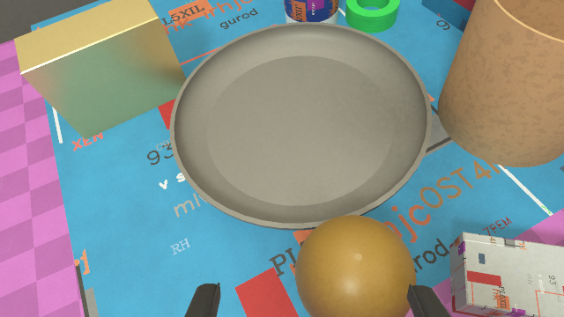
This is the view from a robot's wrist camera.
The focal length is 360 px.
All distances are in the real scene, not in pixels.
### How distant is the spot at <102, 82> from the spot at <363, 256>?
about 24 centimeters

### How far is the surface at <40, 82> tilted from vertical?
about 0 degrees

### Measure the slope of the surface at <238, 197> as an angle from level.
about 23 degrees

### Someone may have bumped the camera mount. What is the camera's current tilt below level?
about 58 degrees

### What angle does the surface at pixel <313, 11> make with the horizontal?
about 90 degrees

